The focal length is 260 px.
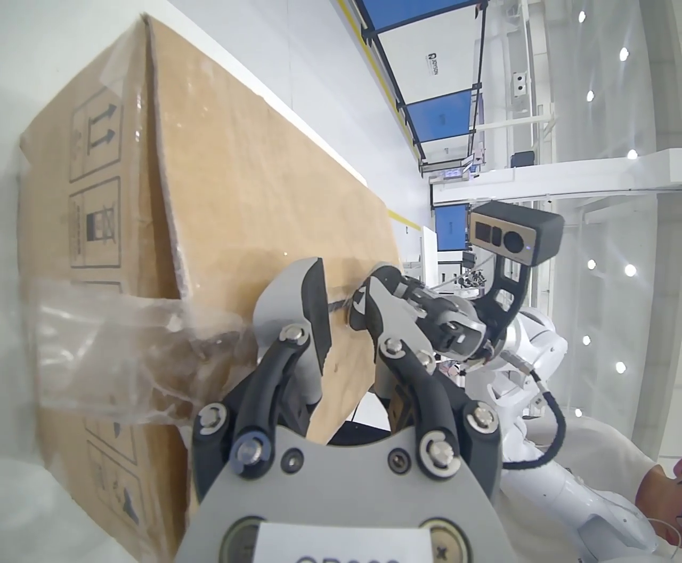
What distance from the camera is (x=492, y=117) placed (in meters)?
6.33

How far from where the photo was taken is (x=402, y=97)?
3.33 meters

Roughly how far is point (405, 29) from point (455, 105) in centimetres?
162.0

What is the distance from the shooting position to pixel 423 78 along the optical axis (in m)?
2.97

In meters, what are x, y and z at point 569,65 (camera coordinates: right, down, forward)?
(5.550, -5.460, 5.715)

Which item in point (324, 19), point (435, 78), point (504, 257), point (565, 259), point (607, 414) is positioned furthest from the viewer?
point (565, 259)

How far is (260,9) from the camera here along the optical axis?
111.6cm

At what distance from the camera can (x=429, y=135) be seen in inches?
174.25

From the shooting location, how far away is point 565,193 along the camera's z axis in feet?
19.24

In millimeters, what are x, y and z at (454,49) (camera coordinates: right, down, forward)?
(1086, -2412, 2495)

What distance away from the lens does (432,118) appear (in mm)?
3865

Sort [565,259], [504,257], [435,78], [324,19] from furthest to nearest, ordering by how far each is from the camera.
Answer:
[565,259]
[435,78]
[324,19]
[504,257]

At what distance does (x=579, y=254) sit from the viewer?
7021 millimetres

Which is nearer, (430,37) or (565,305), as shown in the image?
(430,37)

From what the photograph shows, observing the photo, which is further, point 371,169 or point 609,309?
point 609,309

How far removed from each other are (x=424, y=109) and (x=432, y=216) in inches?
153.60

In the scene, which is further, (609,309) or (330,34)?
(609,309)

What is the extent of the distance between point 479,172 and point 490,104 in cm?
168.4

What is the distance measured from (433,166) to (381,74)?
3.29m

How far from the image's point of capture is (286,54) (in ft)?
4.28

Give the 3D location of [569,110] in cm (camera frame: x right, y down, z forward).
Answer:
(563.4, -436.8, 599.2)

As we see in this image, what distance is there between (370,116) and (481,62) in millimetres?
1496

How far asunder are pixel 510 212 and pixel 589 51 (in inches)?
380.74
